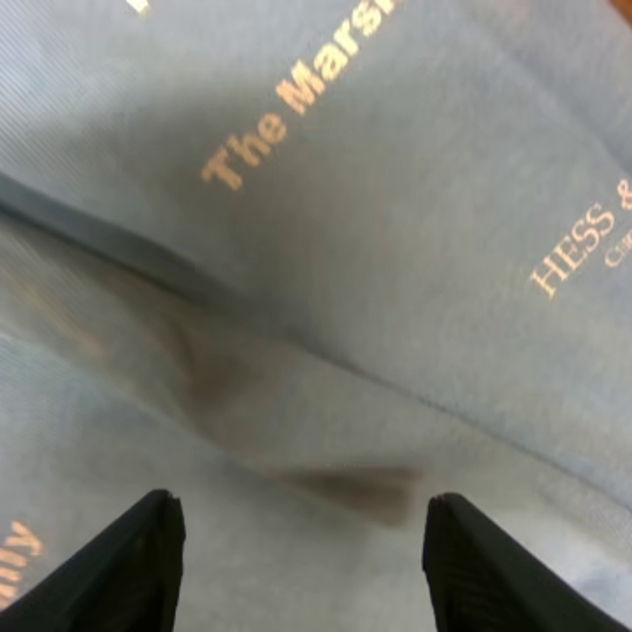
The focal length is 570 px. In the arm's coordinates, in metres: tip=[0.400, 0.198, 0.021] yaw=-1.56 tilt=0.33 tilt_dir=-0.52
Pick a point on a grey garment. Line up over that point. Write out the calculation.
Grey garment: pixel (4, 376)
Going straight down, the gripper lands at: (279, 458)
Offset right in the image ≈ -0.055 m
Offset up in the image ≈ 0.019 m
Image right, in the arm's axes = (cos(yaw), sin(yaw)) = (cos(-1.56), sin(-1.56)) = (0.011, -1.000)
Image up, in the arm's axes = (-sin(yaw), cos(yaw)) = (1.000, 0.011)
Move = offset right × image right + offset up × image up = -0.055 × (0.011, -1.000) + 0.019 × (1.000, 0.011) = (0.018, 0.055) m
Target = tip + move = (0.400, 0.198) + (0.018, 0.055) = (0.418, 0.253) m
Distance to move = √(0.018² + 0.055²) = 0.058 m
Lined up to begin with (within 0.02 m)? 0.058 ≥ 0.02, so no
